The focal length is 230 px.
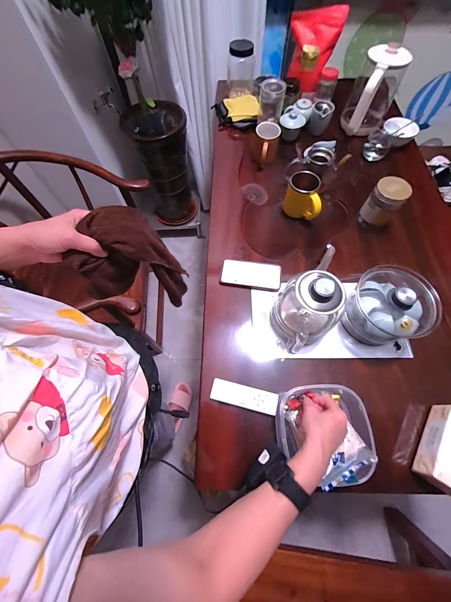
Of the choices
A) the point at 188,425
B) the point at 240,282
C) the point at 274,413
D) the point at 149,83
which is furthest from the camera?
the point at 188,425

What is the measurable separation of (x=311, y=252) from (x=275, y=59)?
119.1 centimetres

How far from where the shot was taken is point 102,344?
14.87 inches

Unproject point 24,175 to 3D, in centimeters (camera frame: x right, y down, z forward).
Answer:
(-97.6, -60.6, 113.0)

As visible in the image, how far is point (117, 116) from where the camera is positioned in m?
1.10

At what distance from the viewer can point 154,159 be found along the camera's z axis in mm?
1102

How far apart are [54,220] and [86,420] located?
266mm

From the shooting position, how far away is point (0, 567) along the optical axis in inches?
5.10

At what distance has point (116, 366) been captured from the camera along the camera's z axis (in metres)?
0.35

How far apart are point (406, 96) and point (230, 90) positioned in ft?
3.56

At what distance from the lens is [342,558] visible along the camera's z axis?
64.6 cm

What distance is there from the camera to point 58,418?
0.21 metres

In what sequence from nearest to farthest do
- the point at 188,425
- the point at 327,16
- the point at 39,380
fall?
the point at 39,380, the point at 327,16, the point at 188,425

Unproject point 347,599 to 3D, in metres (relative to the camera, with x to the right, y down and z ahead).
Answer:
(0.309, 0.757, 0.592)

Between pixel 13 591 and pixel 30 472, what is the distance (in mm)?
59

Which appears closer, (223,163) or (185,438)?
(185,438)

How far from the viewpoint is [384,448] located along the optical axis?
1.543ft

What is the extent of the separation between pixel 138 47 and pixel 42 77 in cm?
44.3

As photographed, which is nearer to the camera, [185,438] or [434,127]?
[185,438]

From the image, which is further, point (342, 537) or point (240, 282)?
point (342, 537)

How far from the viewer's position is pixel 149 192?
1392mm

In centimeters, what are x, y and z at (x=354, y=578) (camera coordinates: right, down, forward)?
(33.8, 72.8, 61.2)

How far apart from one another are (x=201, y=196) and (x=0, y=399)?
1.63 m
